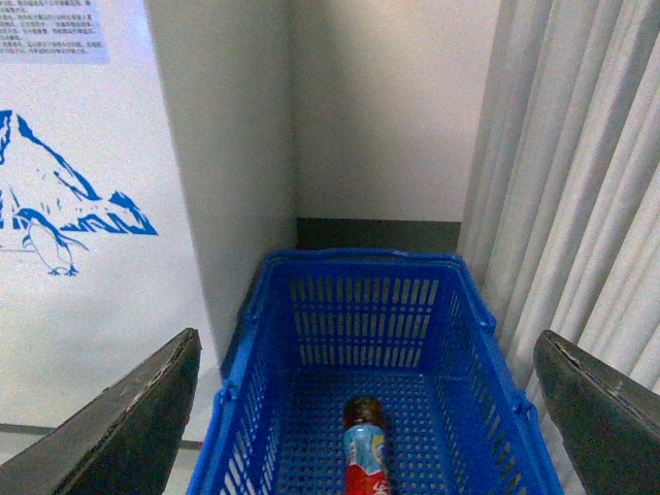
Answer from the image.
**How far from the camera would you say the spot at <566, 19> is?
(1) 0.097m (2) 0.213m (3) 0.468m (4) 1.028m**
(3)

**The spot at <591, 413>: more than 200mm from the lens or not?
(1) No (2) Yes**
(1)

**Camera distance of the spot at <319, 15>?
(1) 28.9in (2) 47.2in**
(1)

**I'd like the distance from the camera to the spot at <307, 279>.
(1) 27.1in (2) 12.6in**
(1)

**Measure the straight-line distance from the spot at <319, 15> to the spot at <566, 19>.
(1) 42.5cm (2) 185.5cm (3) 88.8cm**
(1)

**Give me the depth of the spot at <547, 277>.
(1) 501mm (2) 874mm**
(1)

